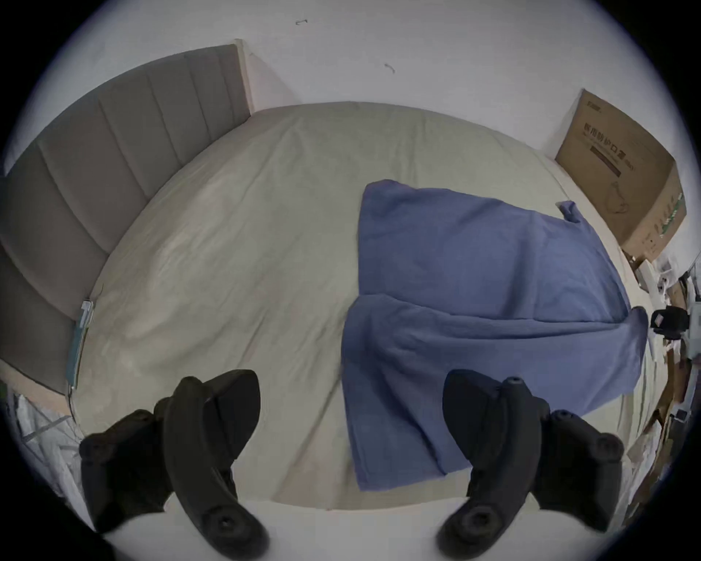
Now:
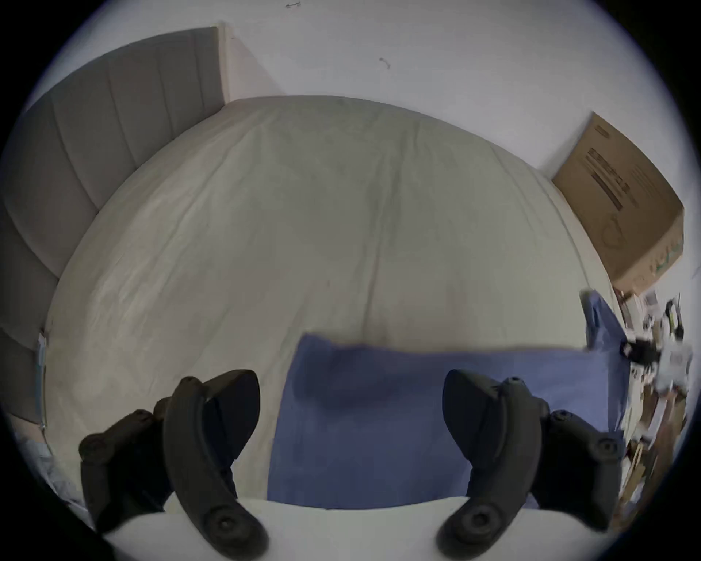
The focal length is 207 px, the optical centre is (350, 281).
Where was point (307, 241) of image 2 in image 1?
[355, 194]
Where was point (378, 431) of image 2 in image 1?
[423, 302]
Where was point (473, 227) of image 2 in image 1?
[474, 186]
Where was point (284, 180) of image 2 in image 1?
[328, 161]
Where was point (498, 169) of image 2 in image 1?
[498, 149]
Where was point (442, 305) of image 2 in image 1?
[456, 229]
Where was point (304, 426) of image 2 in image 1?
[368, 298]
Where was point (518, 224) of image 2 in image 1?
[515, 186]
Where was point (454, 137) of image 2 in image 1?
[457, 127]
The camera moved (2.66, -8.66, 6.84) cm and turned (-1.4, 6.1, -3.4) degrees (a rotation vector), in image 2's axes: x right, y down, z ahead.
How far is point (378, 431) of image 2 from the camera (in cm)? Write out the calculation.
In image 1: (423, 302)
Lens distortion: too large to triangulate
Depth by eye ~ 12.0 cm
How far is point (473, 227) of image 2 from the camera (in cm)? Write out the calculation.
In image 1: (474, 186)
Lens distortion: too large to triangulate
Depth by eye ~ 24.4 cm
